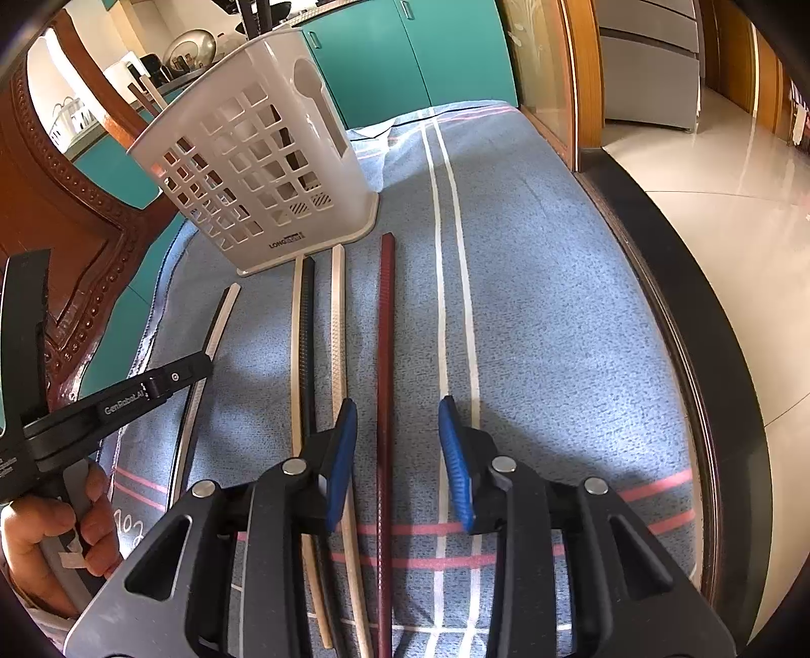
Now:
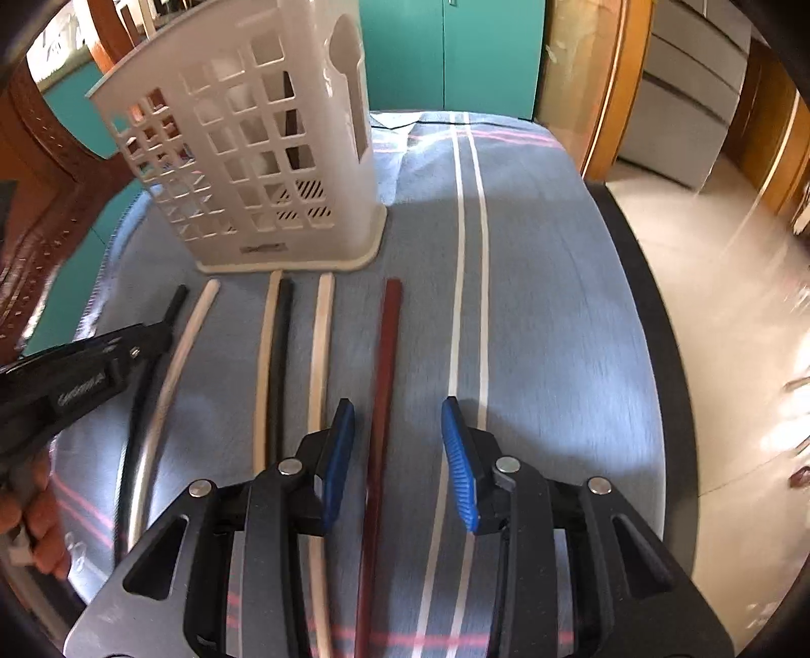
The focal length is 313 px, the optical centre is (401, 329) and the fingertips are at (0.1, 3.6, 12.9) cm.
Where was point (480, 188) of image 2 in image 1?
[446, 158]
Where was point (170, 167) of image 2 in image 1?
[204, 191]
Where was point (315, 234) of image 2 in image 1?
[322, 216]
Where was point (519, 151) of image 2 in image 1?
[476, 122]
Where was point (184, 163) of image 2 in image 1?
[214, 185]
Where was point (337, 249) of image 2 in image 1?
[342, 226]
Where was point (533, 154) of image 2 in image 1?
[488, 121]
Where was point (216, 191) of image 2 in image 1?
[242, 201]
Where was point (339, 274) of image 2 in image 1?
[347, 244]
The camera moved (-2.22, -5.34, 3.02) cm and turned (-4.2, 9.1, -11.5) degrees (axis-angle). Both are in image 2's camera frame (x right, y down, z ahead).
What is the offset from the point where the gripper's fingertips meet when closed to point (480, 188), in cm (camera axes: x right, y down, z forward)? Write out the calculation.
Match in image 1: (446, 158)
Lens distortion: too large to triangulate
Depth ≈ 18.6 cm
Right of the camera ≈ 5.2 cm
Down from the camera ≈ -9.3 cm
Offset = (right, down, depth) − fingertips = (5.2, -9.3, 18.6) − (0.1, 3.6, 12.9) = (5.1, -12.9, 5.7) cm
Between the fingers? no
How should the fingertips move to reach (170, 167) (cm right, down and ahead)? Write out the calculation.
Match in image 1: (204, 191)
Lens distortion: too large to triangulate
Depth ≈ 11.2 cm
Right of the camera ≈ -12.0 cm
Down from the camera ≈ -8.4 cm
Offset = (right, down, depth) − fingertips = (-12.0, -8.4, 11.2) − (0.1, 3.6, 12.9) = (-12.1, -12.0, -1.7) cm
Between the fingers? no
